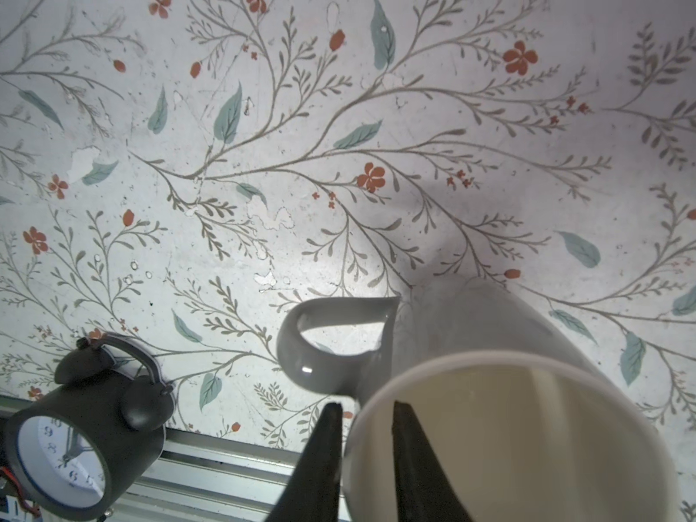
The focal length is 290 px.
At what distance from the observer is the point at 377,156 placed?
6.19 inches

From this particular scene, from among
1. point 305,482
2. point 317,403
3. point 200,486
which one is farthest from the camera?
point 200,486

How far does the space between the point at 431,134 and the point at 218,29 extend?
127mm

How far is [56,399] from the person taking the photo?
0.210 metres

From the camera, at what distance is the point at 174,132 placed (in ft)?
0.595

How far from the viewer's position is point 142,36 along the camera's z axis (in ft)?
0.564

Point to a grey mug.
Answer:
[474, 325]

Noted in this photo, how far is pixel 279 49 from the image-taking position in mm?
156

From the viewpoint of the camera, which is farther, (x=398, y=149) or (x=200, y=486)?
(x=200, y=486)

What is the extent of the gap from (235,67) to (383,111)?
0.086m

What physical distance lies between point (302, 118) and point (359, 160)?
0.126ft

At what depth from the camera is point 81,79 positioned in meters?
0.187

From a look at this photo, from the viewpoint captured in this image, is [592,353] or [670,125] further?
[592,353]

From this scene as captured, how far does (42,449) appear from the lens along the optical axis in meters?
0.227

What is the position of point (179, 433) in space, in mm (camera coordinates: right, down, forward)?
(-131, 126, 241)

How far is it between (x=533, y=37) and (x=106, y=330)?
1.050 ft

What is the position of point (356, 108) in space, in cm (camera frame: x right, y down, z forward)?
(0.5, -7.7, 15.4)

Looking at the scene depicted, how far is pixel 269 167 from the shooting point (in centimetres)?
17.3
